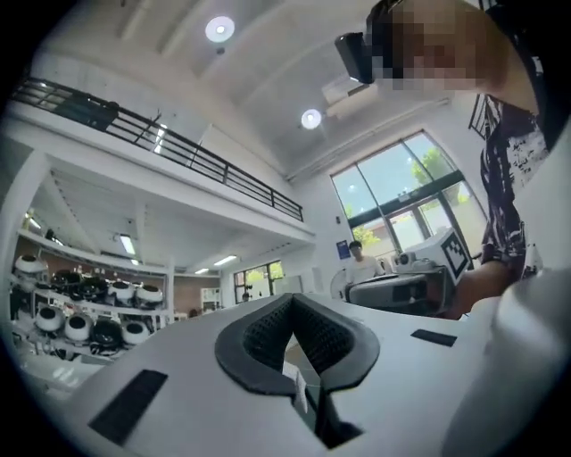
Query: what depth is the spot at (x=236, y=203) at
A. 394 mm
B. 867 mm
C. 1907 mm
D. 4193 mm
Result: C
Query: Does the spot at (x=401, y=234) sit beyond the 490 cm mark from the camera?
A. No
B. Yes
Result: A
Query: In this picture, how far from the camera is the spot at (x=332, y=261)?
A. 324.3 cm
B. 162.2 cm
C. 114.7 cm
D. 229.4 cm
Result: A
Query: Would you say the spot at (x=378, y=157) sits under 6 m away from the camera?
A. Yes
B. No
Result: A
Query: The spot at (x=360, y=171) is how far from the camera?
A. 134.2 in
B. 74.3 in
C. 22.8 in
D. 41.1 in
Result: A
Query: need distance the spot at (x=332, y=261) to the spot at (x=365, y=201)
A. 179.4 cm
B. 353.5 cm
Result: A
